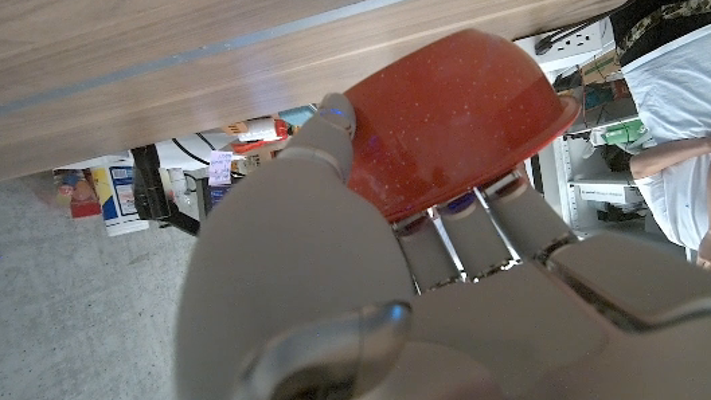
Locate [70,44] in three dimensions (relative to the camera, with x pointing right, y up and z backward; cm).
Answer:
(-25.4, 12.8, -30.1)

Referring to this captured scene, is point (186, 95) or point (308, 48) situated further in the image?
point (186, 95)

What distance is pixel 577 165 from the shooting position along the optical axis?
1908 mm

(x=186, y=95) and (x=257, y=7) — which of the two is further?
(x=186, y=95)

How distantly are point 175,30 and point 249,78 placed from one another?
0.442ft

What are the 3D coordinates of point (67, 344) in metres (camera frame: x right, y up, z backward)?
(-0.886, -0.416, -1.014)

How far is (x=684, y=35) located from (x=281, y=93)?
1.21m

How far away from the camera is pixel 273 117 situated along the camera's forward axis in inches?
33.40

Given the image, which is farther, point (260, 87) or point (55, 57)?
point (260, 87)

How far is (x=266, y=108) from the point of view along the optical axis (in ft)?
1.90

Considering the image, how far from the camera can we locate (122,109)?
1.524 ft

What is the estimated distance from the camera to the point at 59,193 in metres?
0.98

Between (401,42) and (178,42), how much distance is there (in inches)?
10.24

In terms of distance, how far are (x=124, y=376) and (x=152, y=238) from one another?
1.629 ft

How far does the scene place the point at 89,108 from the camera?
439 millimetres

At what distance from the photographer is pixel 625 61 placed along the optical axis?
102.4 centimetres

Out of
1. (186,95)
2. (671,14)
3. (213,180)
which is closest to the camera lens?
(186,95)

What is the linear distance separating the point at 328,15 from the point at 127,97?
294mm

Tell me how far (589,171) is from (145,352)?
260.5cm

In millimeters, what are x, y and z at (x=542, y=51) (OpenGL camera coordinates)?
(299, 218, -453)

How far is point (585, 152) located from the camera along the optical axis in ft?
6.18

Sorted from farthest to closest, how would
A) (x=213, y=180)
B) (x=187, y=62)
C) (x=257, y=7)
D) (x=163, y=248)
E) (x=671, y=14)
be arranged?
(x=163, y=248), (x=671, y=14), (x=213, y=180), (x=187, y=62), (x=257, y=7)

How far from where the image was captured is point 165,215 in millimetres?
775
